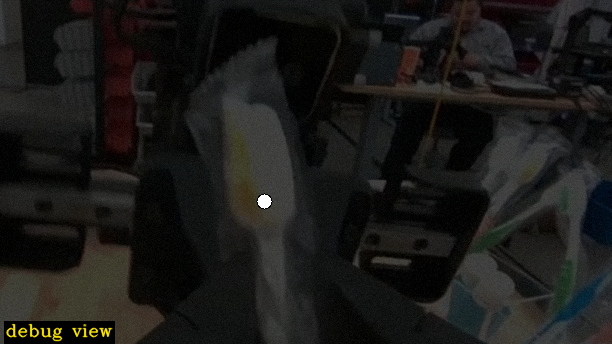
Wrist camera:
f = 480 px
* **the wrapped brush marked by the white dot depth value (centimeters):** 11
